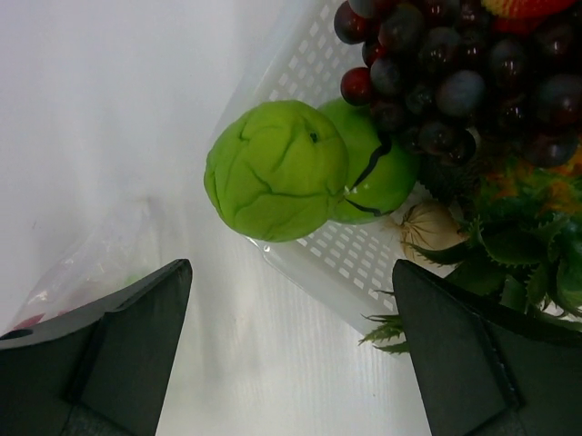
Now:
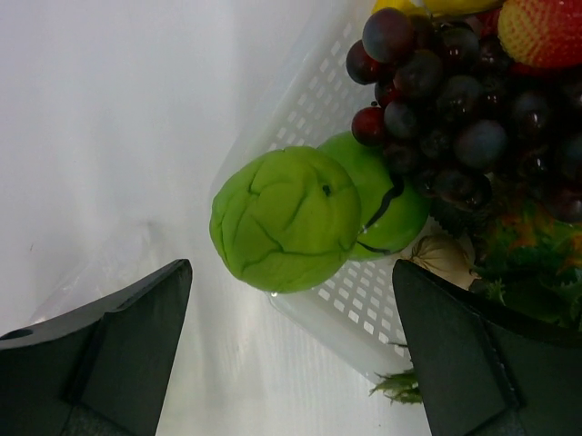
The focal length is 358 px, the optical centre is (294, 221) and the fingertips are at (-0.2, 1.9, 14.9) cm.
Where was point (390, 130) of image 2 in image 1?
[376, 87]
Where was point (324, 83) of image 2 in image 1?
[314, 48]
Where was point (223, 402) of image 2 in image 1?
[221, 375]
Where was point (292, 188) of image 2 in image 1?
[280, 133]
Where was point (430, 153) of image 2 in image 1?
[415, 108]
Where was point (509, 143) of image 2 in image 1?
[488, 93]
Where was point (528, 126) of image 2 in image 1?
[505, 74]
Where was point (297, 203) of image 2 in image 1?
[285, 147]
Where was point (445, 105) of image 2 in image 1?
[426, 57]
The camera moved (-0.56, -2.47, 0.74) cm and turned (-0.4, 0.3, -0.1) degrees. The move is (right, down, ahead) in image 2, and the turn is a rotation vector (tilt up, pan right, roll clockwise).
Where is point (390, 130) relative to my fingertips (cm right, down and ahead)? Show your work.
Match in image 1: (376, 87)
Lens distortion: small
With the camera's turn undone = (376, 87) rotated by (0.4, -0.3, 0.1) degrees = (374, 84)
Parallax in y = 84 - 130 = -46 px
Pixels from centre = 84 - 221 = -137 px
Depth = (focal length × move down - pixels from centre × move ahead) / parallax = (358 × (-2.47) - (-137) × 0.74) / (-46) = (-884.26 - (-101.38)) / (-46) = -782.88 / (-46) = 17.0 cm
Right of the camera = (x - centre x) × depth / focal length = (390 - 294) × 17.0 / 358 = 4.6 cm
Down from the camera = (y - centre y) × depth / focal length = (130 - 221) × 17.0 / 358 = -4.3 cm
Offset = (right, down, depth) - fingertips = (4.6, -4.3, 17.0) - (-0.2, 1.9, 14.9) = (4.8, -6.2, 2.1) cm
Would closing now pinch that exact spot? no
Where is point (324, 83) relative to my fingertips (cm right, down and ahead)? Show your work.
Match in image 1: (314, 48)
Lens distortion: small
With the camera's turn undone = (314, 48) rotated by (0.4, -0.3, 0.1) degrees = (312, 45)
Parallax in y = 45 - 83 = -38 px
Pixels from centre = 45 - 221 = -176 px
Depth = (focal length × move down - pixels from centre × move ahead) / parallax = (358 × (-2.47) - (-176) × 0.74) / (-38) = (-884.26 - (-130.24)) / (-38) = -754.02 / (-38) = 19.8 cm
Right of the camera = (x - centre x) × depth / focal length = (324 - 294) × 19.8 / 358 = 1.7 cm
Down from the camera = (y - centre y) × depth / focal length = (83 - 221) × 19.8 / 358 = -7.6 cm
Offset = (right, down, depth) - fingertips = (1.7, -7.6, 19.8) - (-0.2, 1.9, 14.9) = (1.9, -9.5, 4.9) cm
Would closing now pinch that exact spot? no
